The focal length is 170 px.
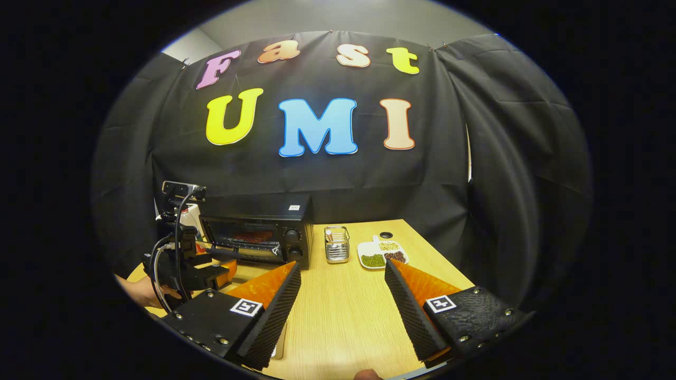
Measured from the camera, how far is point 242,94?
2.054ft

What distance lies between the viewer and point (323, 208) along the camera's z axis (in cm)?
78.1

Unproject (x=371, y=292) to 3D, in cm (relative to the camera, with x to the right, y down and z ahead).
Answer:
(7.6, 27.0, 34.3)

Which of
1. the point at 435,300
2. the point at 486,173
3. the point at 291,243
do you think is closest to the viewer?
the point at 435,300

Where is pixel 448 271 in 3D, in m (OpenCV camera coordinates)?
(0.314, 0.253, 0.374)

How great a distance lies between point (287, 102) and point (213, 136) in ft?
1.424

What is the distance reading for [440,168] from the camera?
759 millimetres

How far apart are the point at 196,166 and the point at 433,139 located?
127.5cm

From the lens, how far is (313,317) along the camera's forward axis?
26.6 cm

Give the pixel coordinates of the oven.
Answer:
[259,232]

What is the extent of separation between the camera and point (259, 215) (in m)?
0.414

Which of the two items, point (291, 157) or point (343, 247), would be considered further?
point (291, 157)

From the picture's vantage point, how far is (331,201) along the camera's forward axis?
776mm

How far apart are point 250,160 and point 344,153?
44.4 centimetres

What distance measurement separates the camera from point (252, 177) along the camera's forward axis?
0.735 m

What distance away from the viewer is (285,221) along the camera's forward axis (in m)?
0.400

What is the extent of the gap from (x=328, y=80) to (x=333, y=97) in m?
0.124

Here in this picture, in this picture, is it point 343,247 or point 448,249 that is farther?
point 448,249
